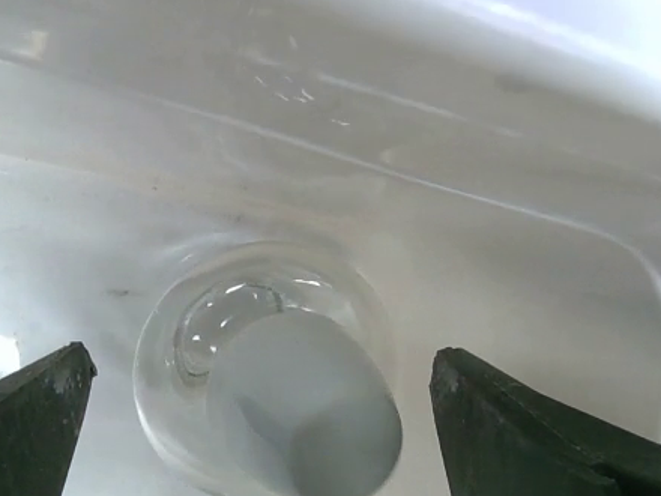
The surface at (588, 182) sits twenty-six centimetres from the camera.
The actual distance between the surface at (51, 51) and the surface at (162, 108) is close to four centimetres.
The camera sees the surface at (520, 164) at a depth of twenty-five centimetres.
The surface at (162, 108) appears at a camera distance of twenty centimetres.
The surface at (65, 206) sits nineteen centimetres from the camera.
